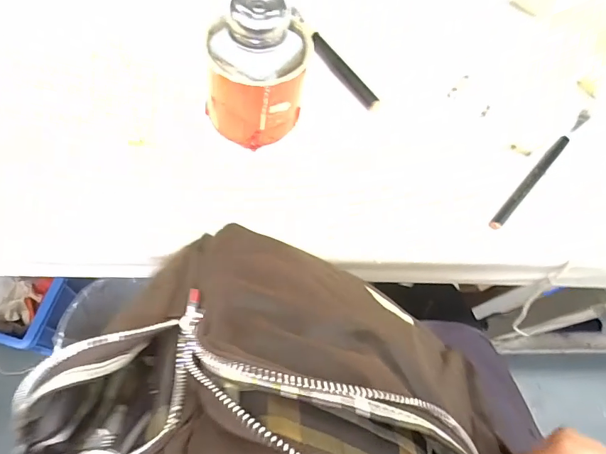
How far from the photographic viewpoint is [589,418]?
129.9cm

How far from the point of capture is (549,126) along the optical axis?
37.1 cm

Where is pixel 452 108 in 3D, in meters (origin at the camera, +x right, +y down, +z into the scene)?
(0.132, -0.106, 0.382)

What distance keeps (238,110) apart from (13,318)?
2.814ft

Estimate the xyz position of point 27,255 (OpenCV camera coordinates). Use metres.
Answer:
(-0.370, 0.038, 0.517)

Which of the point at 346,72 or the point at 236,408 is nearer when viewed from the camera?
the point at 236,408

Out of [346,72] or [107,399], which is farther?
[346,72]

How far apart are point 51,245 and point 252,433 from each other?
1.667ft

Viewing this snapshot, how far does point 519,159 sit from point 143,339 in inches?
13.04

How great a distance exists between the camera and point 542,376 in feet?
4.585

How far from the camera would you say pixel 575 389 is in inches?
52.00

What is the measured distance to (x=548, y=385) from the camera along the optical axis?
1380 millimetres

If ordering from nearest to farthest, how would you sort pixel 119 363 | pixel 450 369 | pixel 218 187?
pixel 119 363 < pixel 450 369 < pixel 218 187

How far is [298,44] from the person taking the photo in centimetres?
30.3

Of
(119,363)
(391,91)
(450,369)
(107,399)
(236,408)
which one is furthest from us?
(391,91)

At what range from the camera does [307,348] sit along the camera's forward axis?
0.178 metres

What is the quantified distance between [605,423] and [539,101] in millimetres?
1295

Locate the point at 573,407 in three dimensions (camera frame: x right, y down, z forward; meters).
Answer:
(0.813, 0.549, 1.331)

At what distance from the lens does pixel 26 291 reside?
89.3 centimetres

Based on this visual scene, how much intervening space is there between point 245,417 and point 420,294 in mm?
420

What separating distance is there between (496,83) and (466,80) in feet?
0.085

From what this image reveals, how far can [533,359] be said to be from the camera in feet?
4.652

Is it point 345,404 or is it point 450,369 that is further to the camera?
point 450,369
